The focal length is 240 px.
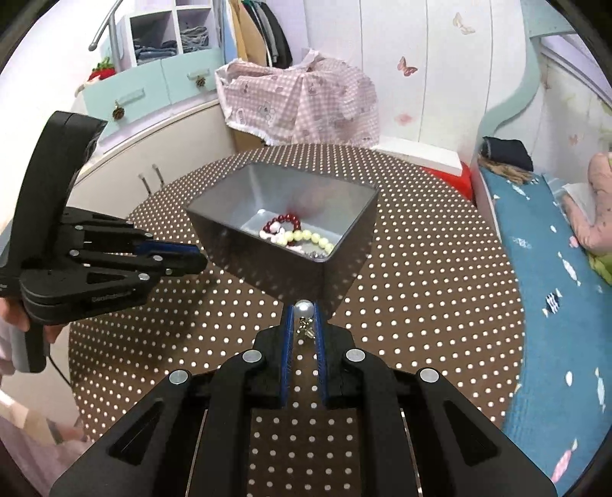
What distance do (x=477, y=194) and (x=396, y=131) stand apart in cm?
66.1

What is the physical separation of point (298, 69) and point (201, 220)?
1441 mm

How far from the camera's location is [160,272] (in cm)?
14.3

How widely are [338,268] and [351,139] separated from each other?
118.1cm

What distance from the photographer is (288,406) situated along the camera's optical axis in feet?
0.44

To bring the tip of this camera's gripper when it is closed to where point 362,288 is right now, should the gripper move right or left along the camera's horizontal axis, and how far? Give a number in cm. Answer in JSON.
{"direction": "right", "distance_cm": 5.1}

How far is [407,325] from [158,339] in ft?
0.70

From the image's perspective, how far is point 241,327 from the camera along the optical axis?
0.594 ft

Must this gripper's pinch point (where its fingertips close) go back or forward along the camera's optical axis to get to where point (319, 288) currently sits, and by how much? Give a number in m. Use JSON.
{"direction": "forward", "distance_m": 0.019}

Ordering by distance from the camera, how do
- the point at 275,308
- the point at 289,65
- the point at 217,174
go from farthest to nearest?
the point at 289,65 → the point at 217,174 → the point at 275,308

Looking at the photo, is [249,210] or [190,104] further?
[190,104]

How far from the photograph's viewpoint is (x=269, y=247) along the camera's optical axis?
149mm

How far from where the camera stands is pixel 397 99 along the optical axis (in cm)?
116.1

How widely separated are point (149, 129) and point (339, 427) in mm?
1051

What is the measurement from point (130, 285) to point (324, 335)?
4.25 inches

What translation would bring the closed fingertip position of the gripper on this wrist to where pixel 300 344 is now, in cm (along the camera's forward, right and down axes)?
(3.7, -0.2, 3.0)

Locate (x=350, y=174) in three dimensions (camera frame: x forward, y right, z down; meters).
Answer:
(0.340, 0.073, -0.122)

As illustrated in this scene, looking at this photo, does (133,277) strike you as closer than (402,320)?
Yes

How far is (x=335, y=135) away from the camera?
981mm

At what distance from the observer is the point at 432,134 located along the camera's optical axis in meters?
1.21

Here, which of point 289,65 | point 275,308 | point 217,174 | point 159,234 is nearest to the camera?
point 275,308

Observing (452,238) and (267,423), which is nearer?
(267,423)

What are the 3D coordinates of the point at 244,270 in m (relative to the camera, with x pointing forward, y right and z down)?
(0.197, -0.049, 0.013)

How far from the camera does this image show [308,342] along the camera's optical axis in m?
0.17

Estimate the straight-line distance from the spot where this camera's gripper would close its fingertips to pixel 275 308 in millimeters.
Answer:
67

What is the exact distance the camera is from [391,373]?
66 mm

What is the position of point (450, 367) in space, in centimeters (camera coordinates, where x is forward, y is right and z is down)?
(13.5, 11.0, 8.4)
